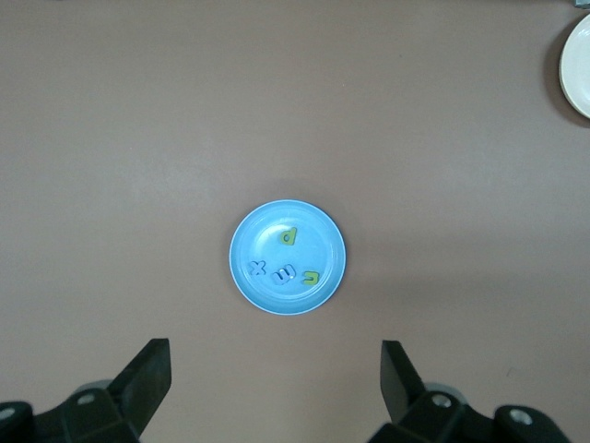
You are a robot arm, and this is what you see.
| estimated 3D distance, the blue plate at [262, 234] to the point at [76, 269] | 0.34 metres. |
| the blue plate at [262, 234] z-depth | 0.63 metres. |
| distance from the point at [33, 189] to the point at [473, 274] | 0.80 metres. |
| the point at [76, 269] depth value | 0.64 metres. |
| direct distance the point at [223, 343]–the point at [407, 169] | 0.45 metres. |
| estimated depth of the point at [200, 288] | 0.64 metres. |
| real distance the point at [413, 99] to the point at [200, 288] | 0.50 metres. |
